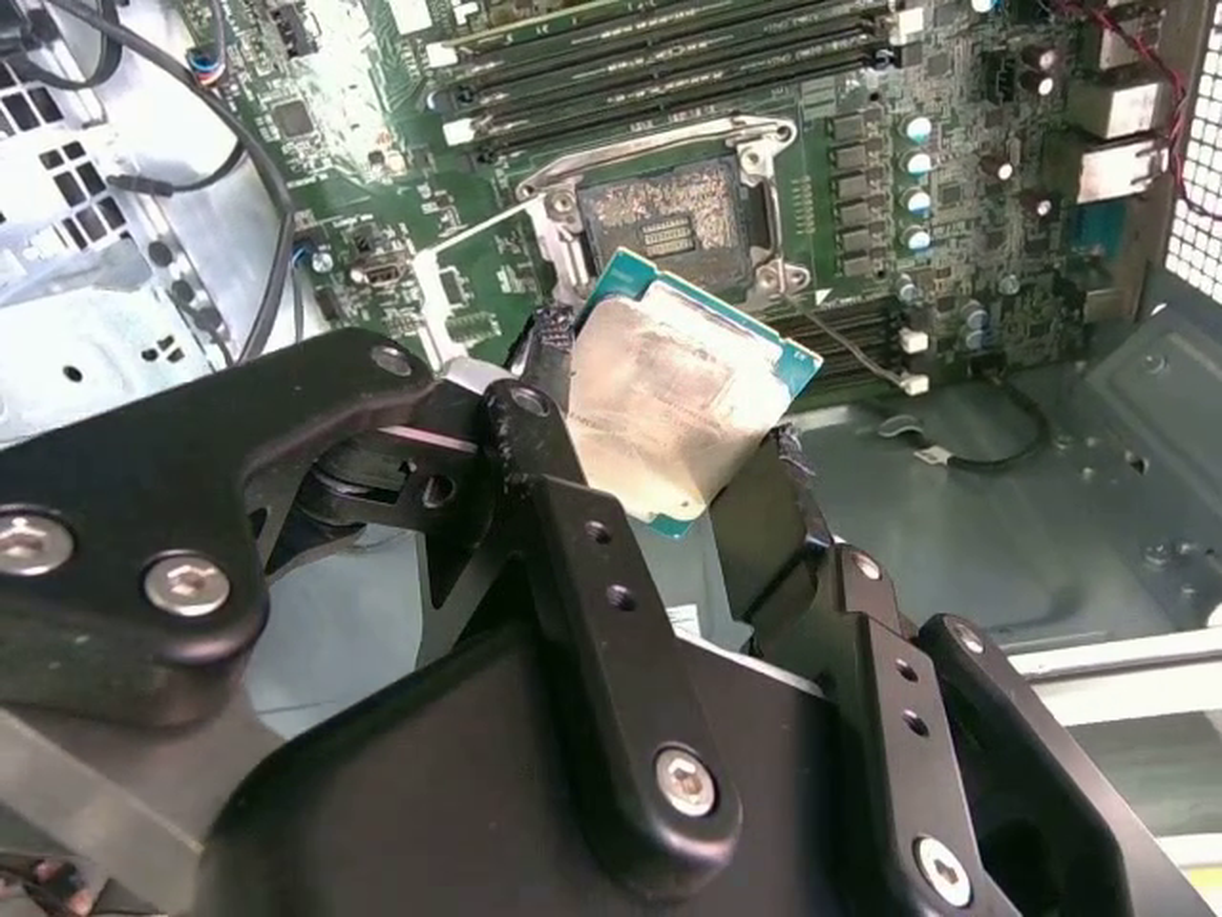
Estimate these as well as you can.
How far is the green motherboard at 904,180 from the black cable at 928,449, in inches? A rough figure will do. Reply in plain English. That's roughly 4 in.
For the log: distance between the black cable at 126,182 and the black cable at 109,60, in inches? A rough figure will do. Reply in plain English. My estimate is 2 in.
